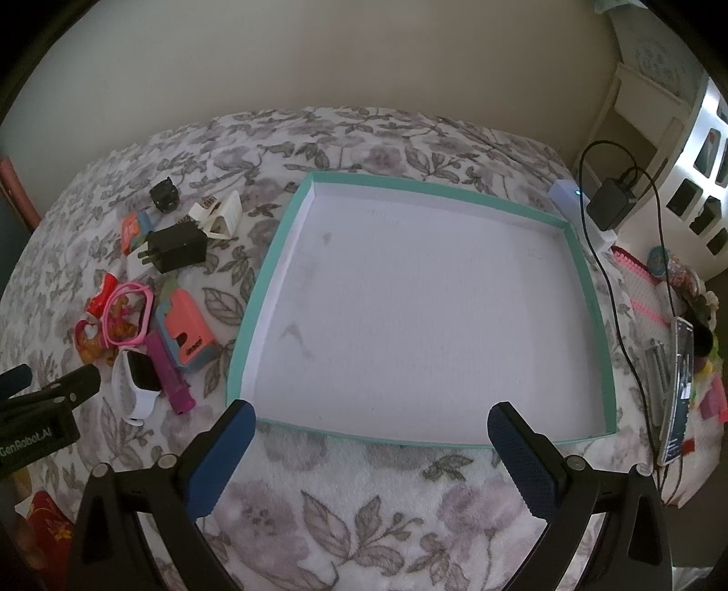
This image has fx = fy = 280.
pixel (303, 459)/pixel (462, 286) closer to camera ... pixel (303, 459)
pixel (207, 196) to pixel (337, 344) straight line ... 25.8cm
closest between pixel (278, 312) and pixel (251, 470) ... pixel (251, 470)
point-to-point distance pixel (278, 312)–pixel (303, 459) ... 11.2cm
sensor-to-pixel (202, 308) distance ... 21.4cm
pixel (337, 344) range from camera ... 20.2cm
